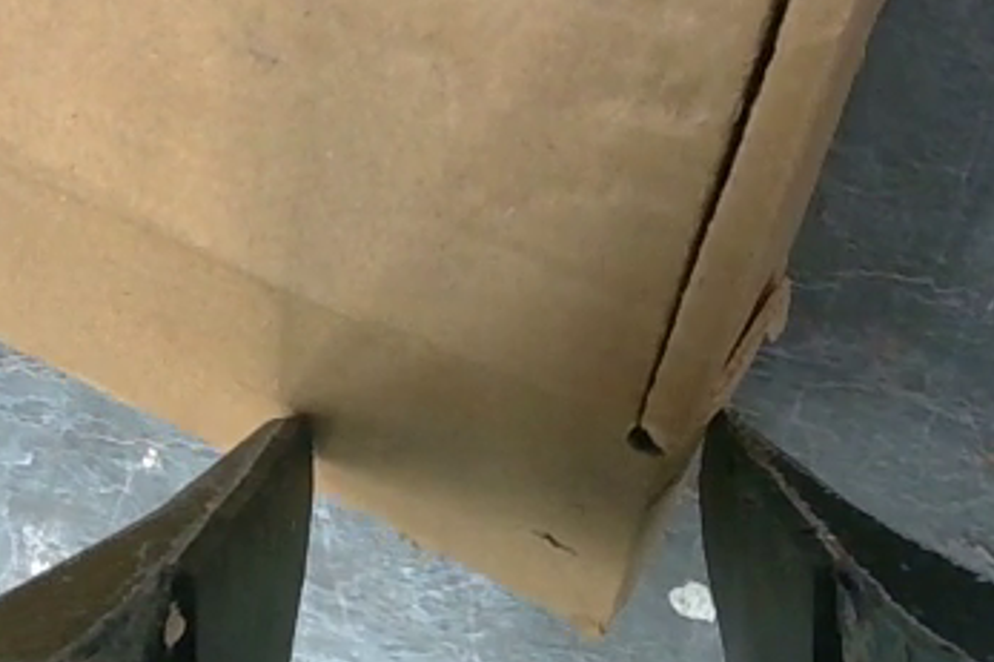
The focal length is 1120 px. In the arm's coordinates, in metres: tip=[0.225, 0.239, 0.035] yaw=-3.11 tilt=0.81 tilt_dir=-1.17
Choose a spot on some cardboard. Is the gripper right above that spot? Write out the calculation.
Cardboard: pixel (336, 21)
Going straight down, the gripper lands at: (502, 448)
Offset right in the image ≈ -0.004 m
Offset up in the image ≈ 0.052 m
Image right, in the arm's axes = (cos(yaw), sin(yaw)) = (cos(-3.11), sin(-3.11)) = (-1.000, -0.032)
Image up, in the arm's axes = (-sin(yaw), cos(yaw)) = (0.032, -1.000)
Move = offset right * image right + offset up * image up = -0.004 * (-1.000, -0.032) + 0.052 * (0.032, -1.000) = (0.006, -0.052) m
Goal = tip + move = (0.225, 0.239) + (0.006, -0.052) = (0.231, 0.187) m
Length of the move = sqrt(0.006^2 + (-0.052)^2) = 0.052 m
Lined up (within 0.02 m)? 0.052 >= 0.02, so no
